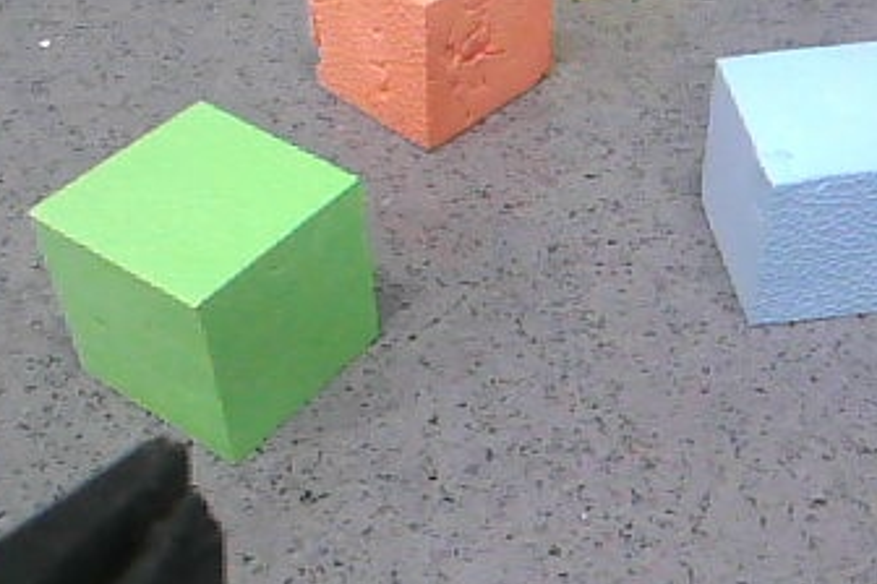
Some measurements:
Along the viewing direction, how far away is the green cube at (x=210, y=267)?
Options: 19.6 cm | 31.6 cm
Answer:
31.6 cm
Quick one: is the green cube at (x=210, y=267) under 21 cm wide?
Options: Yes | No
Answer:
Yes
